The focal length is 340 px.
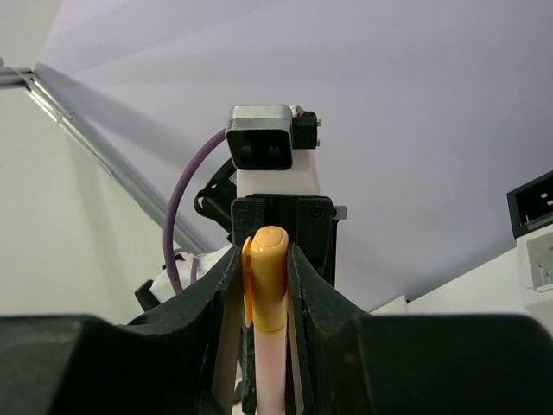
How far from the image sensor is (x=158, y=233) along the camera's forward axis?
0.853 m

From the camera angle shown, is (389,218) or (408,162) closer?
(408,162)

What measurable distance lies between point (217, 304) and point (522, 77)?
59.3 centimetres

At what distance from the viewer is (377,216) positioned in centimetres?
66.4

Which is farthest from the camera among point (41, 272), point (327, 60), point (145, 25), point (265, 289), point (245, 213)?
point (41, 272)

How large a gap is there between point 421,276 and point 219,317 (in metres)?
0.681

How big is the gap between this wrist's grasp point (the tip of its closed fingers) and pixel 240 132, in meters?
0.103

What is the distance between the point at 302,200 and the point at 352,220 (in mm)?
475

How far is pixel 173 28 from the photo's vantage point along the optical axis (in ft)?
2.030

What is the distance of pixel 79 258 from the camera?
948 millimetres

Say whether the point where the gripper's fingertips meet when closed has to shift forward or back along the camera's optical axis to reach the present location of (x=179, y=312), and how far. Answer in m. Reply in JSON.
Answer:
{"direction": "back", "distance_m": 0.070}

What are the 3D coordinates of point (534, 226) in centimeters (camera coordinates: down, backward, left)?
(1.8, -36.1, -27.4)

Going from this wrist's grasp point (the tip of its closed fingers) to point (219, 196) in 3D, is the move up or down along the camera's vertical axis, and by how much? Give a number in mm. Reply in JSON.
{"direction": "up", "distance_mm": 32}

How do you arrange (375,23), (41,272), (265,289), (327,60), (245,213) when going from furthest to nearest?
(41,272) > (327,60) > (375,23) > (245,213) > (265,289)

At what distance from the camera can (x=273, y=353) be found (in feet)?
0.503

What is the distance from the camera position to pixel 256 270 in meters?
0.130

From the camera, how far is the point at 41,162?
0.823 m

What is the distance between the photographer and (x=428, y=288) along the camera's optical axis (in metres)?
0.694

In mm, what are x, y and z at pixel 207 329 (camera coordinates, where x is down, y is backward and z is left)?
(27, -78, 16)

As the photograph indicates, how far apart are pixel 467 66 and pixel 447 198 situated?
0.718 ft

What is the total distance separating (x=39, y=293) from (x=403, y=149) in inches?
44.03

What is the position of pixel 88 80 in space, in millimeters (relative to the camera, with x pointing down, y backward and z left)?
(-276, -723, 406)

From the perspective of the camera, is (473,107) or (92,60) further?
(92,60)

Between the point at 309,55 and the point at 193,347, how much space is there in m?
0.583

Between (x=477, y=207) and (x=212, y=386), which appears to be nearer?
(x=212, y=386)

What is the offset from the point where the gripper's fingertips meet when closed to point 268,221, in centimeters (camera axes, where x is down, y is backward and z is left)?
(-1.1, -8.1, 0.1)

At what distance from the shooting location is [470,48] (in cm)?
49.9
